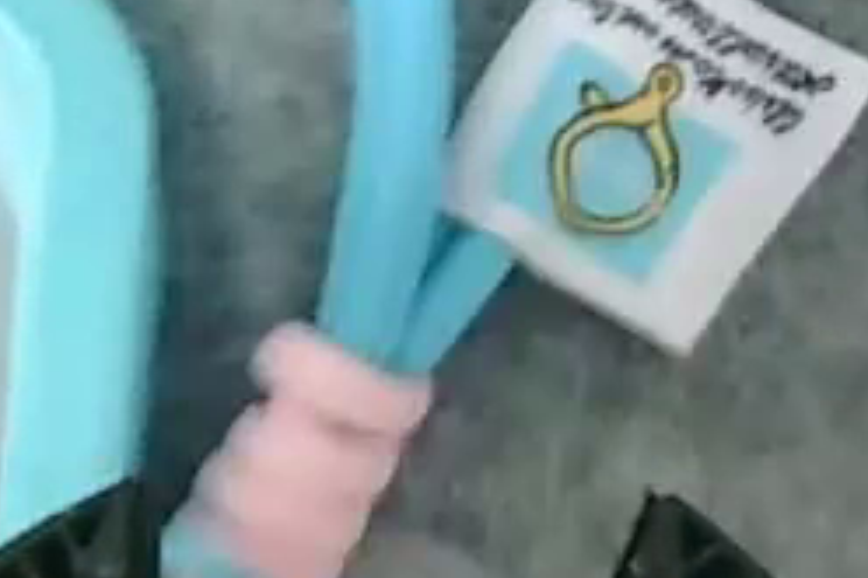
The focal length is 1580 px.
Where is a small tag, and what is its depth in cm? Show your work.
Pixel: (652, 113)
Edge pixels: (506, 45), (784, 216)
Apparent size = √((784 − 506)² + (216 − 45)²) = 326 px
Physical size ≈ 2.9 cm
Depth = focal length × physical size ÷ apparent size = 1580 × 2.9 ÷ 326 = 14.1 cm
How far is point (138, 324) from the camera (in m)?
0.141
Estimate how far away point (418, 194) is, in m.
0.139
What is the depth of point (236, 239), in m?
0.148
